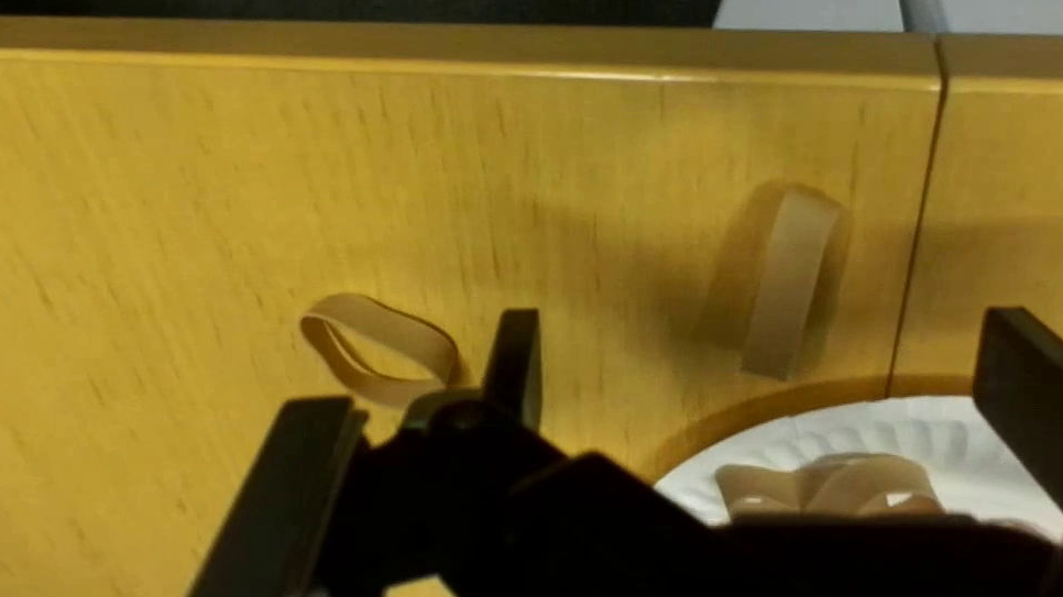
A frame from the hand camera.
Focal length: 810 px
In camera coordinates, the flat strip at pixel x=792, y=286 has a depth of 20.2 centimeters.
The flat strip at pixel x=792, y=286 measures 1.3 centimeters across.
